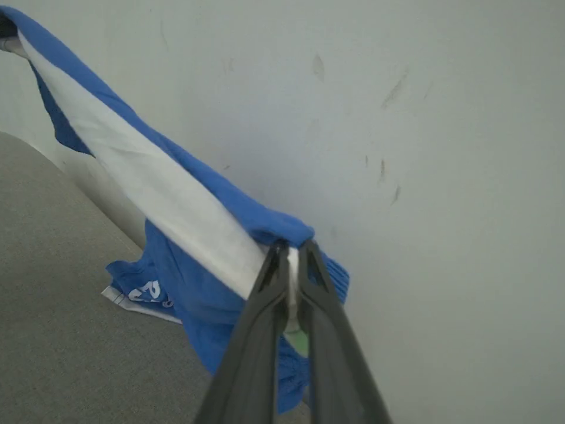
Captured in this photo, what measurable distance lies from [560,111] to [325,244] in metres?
0.171

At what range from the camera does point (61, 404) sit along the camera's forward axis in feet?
0.730

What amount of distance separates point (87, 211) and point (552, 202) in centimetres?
49.0

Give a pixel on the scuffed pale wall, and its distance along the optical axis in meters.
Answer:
[478,148], 0.152 meters

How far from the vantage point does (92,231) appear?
38.1 centimetres

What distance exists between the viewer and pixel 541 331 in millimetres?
168

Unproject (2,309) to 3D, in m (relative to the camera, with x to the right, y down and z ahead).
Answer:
(-0.257, 0.090, 0.266)

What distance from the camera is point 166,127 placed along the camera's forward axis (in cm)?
31.9

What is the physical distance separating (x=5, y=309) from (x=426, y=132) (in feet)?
1.244

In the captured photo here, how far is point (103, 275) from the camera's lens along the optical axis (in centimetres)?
32.8

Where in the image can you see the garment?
[166,194]

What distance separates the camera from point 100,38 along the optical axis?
329 mm

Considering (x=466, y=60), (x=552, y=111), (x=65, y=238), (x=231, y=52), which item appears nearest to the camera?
(x=552, y=111)

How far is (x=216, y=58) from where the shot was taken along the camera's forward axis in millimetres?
239

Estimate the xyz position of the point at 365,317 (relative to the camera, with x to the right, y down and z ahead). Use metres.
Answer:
(0.073, 0.093, 0.253)

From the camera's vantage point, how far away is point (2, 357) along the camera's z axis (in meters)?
0.235

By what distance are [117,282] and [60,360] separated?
3.52 inches

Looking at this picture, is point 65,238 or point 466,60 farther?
point 65,238
